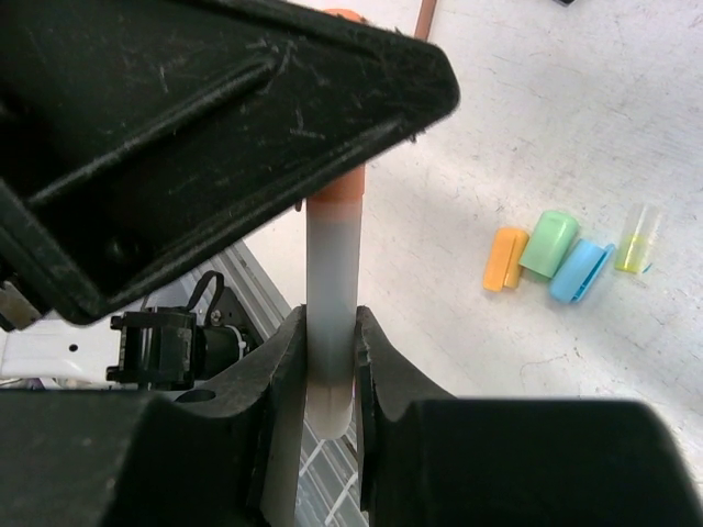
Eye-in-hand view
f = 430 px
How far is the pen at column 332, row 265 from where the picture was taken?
11 centimeters
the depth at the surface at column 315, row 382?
13 centimeters
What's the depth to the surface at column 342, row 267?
11 centimeters
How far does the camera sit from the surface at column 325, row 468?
40 centimeters
